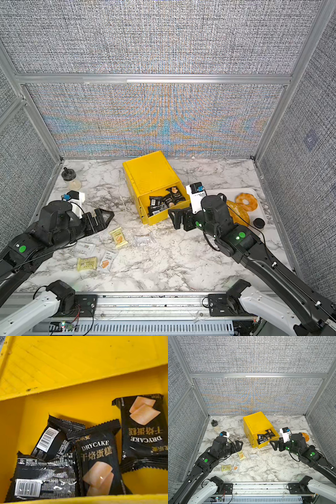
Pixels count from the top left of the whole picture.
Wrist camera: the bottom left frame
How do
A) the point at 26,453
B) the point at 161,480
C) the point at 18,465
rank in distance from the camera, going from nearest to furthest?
the point at 161,480 → the point at 18,465 → the point at 26,453

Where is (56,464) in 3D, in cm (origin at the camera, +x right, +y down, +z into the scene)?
(-2.8, 4.3, 19.8)

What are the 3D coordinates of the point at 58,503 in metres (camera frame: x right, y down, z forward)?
(-0.018, 0.053, 0.133)

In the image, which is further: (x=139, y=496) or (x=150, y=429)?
(x=150, y=429)

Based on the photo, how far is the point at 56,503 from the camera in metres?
0.134

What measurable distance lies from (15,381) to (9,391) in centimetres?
1.4

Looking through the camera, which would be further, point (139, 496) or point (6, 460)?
point (6, 460)

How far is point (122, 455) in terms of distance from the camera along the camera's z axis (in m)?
0.190

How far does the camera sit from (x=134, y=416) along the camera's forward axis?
0.206m

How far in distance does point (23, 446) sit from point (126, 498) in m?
0.156

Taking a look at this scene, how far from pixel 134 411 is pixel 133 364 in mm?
49

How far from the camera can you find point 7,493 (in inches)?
7.90

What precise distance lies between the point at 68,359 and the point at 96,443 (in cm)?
8.6

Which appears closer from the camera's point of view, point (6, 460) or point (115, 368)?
point (115, 368)

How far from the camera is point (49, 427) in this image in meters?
0.228

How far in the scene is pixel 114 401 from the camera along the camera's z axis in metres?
0.226

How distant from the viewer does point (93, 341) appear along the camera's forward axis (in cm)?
21.3

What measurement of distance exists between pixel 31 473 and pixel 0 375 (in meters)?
0.111

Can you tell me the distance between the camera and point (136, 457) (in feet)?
0.608

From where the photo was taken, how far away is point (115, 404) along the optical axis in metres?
0.226

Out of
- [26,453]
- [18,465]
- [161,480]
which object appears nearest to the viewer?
[161,480]

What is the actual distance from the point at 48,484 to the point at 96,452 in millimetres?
55

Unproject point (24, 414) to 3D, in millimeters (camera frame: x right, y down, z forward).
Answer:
(-76, -6, 253)
